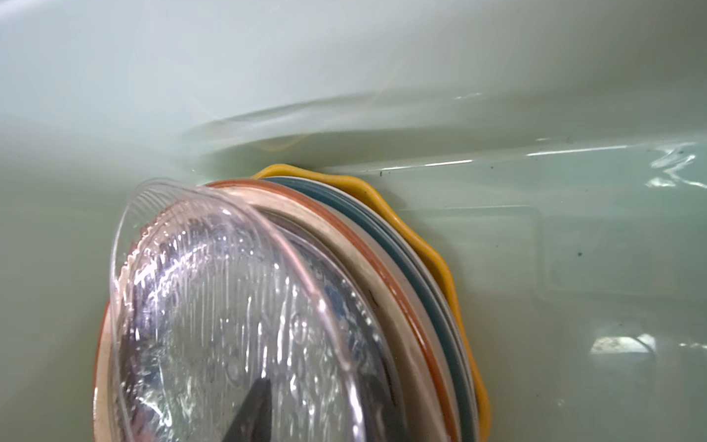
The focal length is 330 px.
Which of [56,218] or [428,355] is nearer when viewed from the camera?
[428,355]

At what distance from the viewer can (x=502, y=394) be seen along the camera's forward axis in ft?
0.52

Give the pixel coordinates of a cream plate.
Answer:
(394, 301)

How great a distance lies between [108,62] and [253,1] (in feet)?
0.17

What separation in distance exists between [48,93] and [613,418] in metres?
0.24

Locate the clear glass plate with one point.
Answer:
(225, 333)

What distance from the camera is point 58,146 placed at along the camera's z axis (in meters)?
0.14

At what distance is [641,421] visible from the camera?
142mm

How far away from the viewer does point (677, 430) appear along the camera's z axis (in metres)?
0.14

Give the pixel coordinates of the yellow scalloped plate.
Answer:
(439, 271)

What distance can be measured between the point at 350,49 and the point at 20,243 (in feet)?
0.60

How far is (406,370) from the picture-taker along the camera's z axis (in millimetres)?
100

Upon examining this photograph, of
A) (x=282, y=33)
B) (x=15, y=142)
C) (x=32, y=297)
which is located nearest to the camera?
(x=282, y=33)

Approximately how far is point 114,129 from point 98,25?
80 mm

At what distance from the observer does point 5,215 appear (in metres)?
0.14

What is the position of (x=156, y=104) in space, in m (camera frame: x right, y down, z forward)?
(-0.069, -0.038, 0.106)

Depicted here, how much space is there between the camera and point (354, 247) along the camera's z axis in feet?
0.35

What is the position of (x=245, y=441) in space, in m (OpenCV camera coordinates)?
(-0.023, 0.043, 0.069)

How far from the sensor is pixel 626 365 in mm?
144

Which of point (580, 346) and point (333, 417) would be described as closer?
point (333, 417)
